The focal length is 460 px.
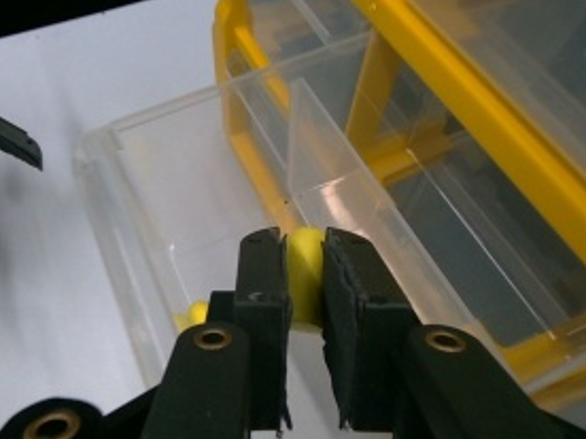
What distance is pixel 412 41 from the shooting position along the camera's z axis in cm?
14.5

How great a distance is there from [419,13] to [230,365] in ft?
0.416

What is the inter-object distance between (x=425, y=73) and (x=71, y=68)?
387mm

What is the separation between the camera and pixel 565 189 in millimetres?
116

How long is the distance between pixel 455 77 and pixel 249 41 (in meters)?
0.173

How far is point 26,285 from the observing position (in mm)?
313

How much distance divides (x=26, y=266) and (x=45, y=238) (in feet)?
0.081

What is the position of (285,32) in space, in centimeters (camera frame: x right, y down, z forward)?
(-0.4, -9.6, 24.1)

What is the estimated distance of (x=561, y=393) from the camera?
148mm

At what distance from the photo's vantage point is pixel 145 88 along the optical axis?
41.6 cm

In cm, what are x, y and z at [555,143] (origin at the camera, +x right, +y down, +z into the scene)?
(6.4, -1.9, 11.8)

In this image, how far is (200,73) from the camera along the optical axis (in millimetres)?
429

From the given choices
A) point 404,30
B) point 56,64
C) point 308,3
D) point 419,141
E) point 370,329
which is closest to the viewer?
point 370,329

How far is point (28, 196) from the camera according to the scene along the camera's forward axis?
0.350m

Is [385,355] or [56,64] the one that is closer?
[385,355]

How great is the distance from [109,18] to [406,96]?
38.2cm

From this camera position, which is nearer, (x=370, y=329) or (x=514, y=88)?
(x=370, y=329)

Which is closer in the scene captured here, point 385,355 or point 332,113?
point 385,355

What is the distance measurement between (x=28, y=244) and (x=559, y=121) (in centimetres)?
34.0

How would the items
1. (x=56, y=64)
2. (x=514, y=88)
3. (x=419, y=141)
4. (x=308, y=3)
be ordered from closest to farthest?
(x=514, y=88)
(x=308, y=3)
(x=419, y=141)
(x=56, y=64)

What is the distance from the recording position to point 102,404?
0.913ft

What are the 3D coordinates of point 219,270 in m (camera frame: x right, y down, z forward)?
(-0.053, 0.037, 0.329)

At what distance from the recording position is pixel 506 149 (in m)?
0.127
